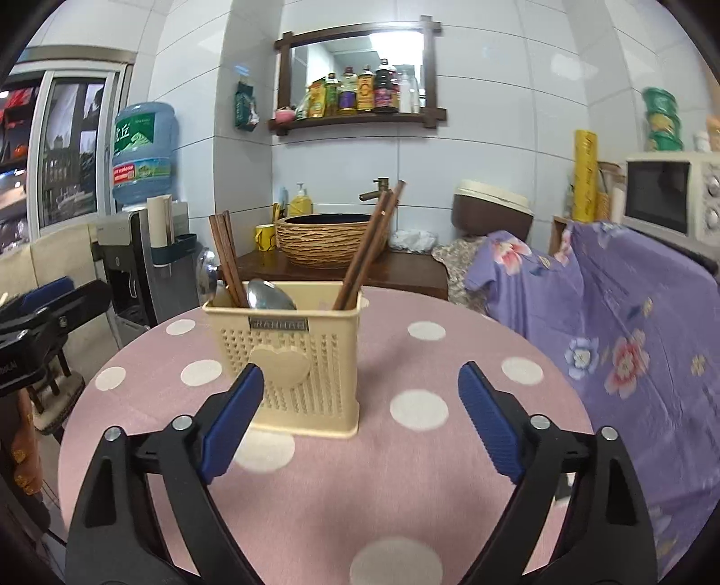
Measure the straight-line distance from the pink polka-dot round table located at (405, 473) to the cream plastic utensil holder located at (288, 360). Tell me briefly. -> The distance is about 15.8 cm.
How far does the round steel ladle located at (206, 279) lie from the point of view of this shot? Tell me briefly. -> About 23.1 cm.
56 cm: is the steel spoon located at (270, 295) farther than that from the camera? Return a boolean. -> false
is the camera less than 10 cm away from the cream plastic utensil holder located at (288, 360)
Return a boolean. -> false
depth check: pixel (477, 472) vs pixel (212, 96), which is farther
Tell me briefly. -> Pixel (212, 96), by depth.
What's the camera depth reading for the pink polka-dot round table located at (405, 473)? Tell me briefly. -> Somewhere near 22.5 cm.
I want to know how far pixel (454, 344) is from the camera. Tell me briefly. -> It's roughly 44.6 cm from the lens.
